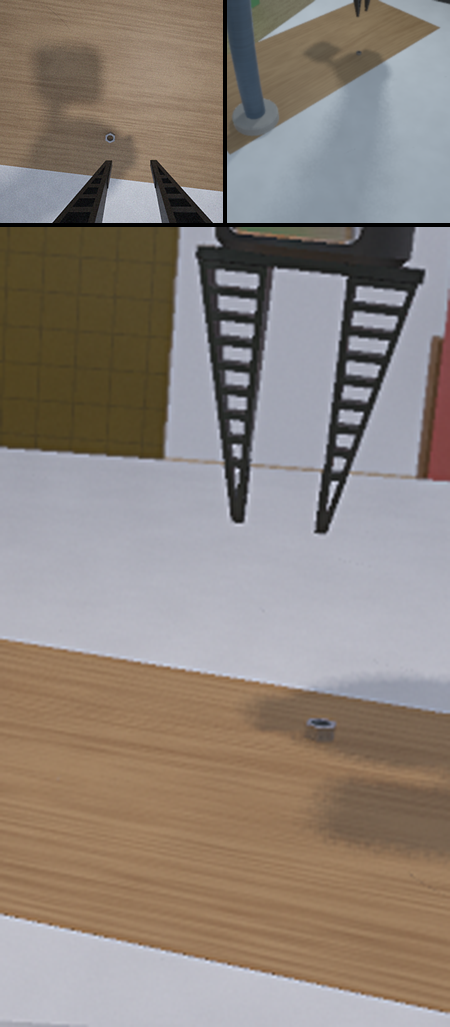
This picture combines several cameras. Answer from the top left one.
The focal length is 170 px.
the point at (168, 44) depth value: 20.4cm
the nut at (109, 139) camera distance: 23.5cm
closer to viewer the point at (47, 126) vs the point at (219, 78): the point at (219, 78)
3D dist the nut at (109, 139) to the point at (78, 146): 4.6cm
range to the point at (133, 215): 26.7cm
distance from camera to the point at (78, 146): 24.5cm
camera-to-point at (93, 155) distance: 24.7cm
